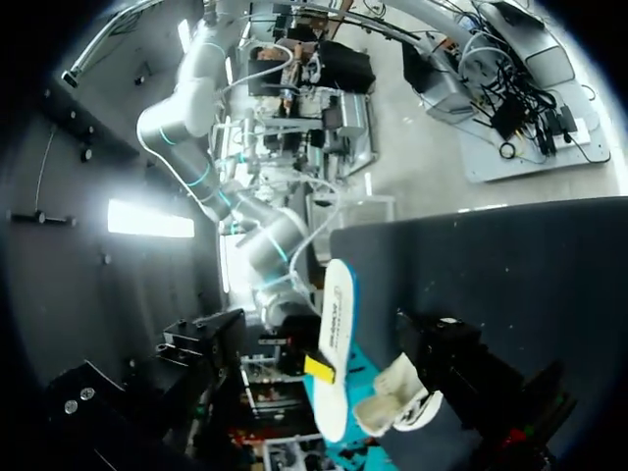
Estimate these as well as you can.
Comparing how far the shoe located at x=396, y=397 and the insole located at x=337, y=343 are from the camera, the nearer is the insole.
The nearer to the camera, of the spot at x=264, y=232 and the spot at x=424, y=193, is the spot at x=264, y=232.
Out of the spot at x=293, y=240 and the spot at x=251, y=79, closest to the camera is the spot at x=293, y=240.
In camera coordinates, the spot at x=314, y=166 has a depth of 321.0 centimetres.
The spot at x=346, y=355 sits 16.6 centimetres from the camera.
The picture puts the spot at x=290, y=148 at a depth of 360.3 centimetres.
